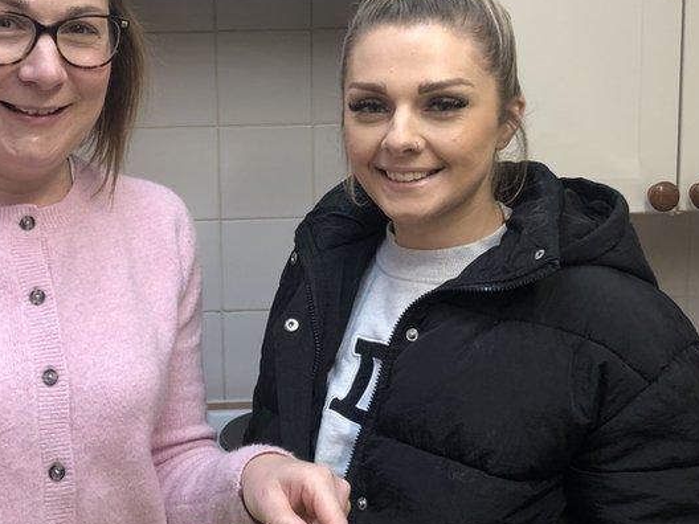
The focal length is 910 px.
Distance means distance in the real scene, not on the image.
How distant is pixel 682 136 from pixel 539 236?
0.58 m

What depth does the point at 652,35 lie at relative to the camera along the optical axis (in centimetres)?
144

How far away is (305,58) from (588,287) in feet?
2.90

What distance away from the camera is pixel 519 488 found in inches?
38.8

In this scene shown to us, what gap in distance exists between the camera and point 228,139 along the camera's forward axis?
172 centimetres

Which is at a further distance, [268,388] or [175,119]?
[175,119]

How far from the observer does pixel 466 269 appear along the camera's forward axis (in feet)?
3.41

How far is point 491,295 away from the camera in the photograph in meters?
1.03

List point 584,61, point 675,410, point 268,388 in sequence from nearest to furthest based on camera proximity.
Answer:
1. point 675,410
2. point 268,388
3. point 584,61

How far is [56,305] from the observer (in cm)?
96

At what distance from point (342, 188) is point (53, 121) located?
0.45 metres

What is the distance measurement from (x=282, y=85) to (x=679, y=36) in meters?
0.69

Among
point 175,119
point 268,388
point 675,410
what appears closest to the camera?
point 675,410

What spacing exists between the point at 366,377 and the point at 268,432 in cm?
17

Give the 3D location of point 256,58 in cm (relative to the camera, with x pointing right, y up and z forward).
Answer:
(-18, 38, 170)

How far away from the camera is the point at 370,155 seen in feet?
3.38

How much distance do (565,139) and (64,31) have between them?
2.74 ft

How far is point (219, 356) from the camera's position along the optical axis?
1.79 metres

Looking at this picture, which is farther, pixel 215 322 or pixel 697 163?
pixel 215 322

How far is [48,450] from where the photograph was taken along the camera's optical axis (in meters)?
0.93

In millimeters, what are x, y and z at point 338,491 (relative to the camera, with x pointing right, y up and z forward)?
(-11, -213, 854)

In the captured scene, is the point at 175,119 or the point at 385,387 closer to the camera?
the point at 385,387

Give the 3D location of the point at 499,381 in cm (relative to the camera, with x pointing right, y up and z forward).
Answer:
(16, -13, 100)
